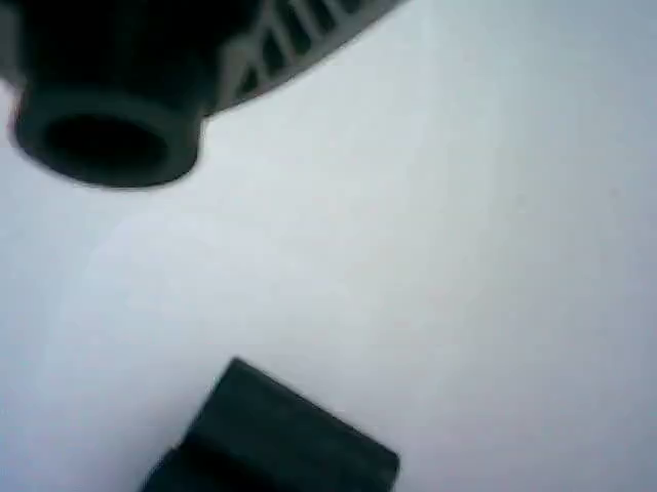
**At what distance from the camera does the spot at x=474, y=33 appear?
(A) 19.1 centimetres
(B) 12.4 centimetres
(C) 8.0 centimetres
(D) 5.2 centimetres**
(A) 19.1 centimetres

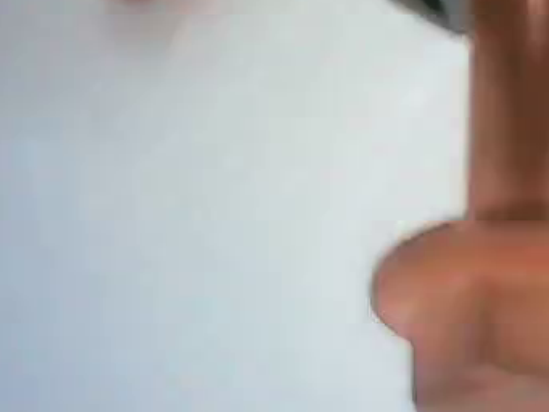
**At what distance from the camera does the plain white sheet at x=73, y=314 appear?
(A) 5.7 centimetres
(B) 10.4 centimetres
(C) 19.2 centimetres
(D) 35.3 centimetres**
(C) 19.2 centimetres

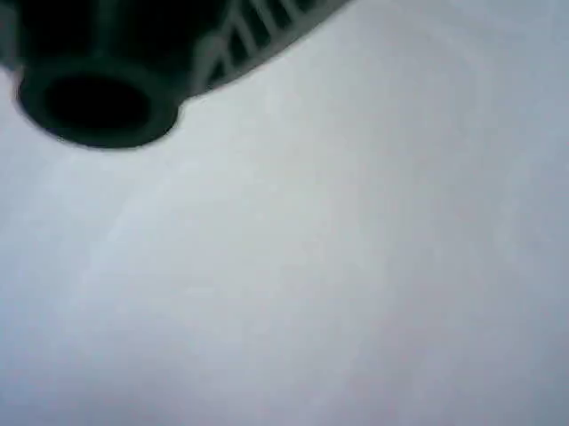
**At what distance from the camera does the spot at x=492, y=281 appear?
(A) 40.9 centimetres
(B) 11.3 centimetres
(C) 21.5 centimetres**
(C) 21.5 centimetres

